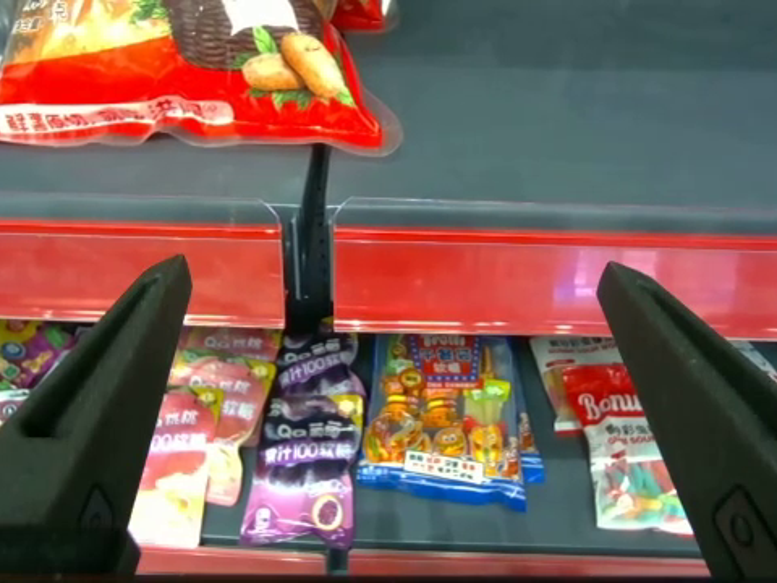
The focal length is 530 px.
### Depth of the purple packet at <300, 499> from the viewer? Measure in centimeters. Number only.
55.1

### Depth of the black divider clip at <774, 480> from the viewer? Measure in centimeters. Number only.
7.3

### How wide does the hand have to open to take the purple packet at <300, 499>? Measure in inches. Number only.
3.9

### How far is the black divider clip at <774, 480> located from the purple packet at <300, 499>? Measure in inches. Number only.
20.7

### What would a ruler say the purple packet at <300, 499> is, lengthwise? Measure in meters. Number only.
0.153

